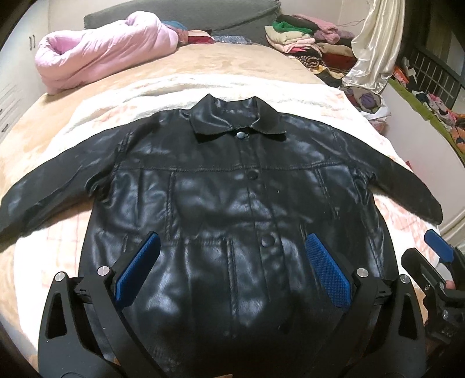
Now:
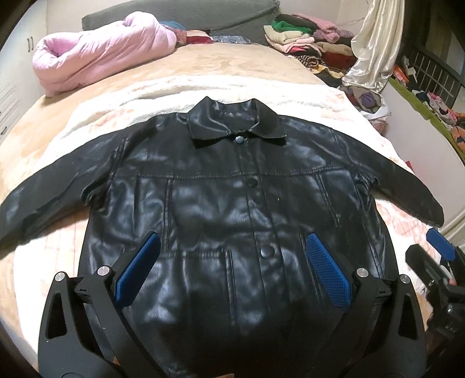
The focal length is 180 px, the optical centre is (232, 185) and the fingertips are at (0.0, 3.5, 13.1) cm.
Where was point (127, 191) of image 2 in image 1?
[131, 182]
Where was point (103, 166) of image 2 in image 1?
[107, 158]
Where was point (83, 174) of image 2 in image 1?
[87, 166]
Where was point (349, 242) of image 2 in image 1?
[349, 238]
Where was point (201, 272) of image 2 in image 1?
[203, 259]
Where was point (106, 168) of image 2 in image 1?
[110, 161]
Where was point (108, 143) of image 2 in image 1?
[112, 137]
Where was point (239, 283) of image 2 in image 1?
[240, 271]
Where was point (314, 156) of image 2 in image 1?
[313, 151]
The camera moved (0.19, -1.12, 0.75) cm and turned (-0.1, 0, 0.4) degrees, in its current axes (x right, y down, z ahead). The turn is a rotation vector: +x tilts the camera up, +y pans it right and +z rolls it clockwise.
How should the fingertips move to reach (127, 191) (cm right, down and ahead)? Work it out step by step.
In image 1: (131, 182)
Lens distortion: too large to triangulate
Estimated depth ≈ 22.4 cm
Right of the camera ≈ -14.9 cm
Down from the camera ≈ 0.8 cm
Offset = (right, down, depth) - fingertips = (-14.9, 0.8, 22.4) - (0.0, 3.5, 13.1) = (-14.9, -2.7, 9.3) cm
Between the fingers? no
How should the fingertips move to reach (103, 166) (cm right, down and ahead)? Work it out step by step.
In image 1: (107, 158)
Lens distortion: too large to triangulate
Estimated depth ≈ 22.0 cm
Right of the camera ≈ -19.5 cm
Down from the camera ≈ -2.9 cm
Offset = (right, down, depth) - fingertips = (-19.5, -2.9, 22.0) - (0.0, 3.5, 13.1) = (-19.5, -6.4, 8.9) cm
Between the fingers? no
